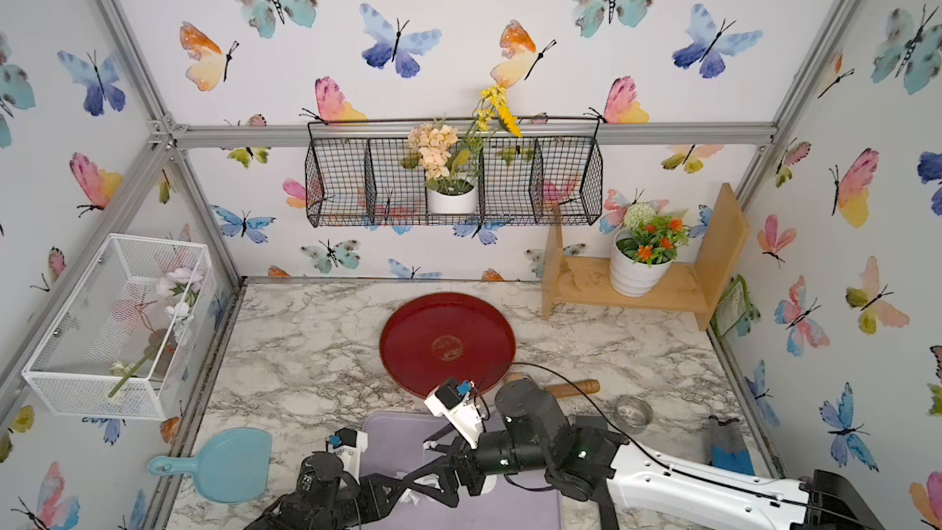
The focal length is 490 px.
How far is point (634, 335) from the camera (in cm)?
112.9
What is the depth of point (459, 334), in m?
1.11
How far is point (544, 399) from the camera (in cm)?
57.5
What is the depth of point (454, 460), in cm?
63.0
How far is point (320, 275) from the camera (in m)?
1.27
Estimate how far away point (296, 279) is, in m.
1.27
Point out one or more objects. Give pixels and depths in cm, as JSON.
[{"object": "wooden shelf", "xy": [586, 283], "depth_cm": 113.0}, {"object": "teal plastic scoop", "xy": [230, 464], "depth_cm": 92.6}, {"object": "pink artificial flower stem", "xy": [180, 316], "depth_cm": 72.0}, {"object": "white ribbed flower pot", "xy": [629, 278], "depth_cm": 105.9}]
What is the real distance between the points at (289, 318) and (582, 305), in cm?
70.2
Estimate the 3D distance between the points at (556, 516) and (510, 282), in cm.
58.9
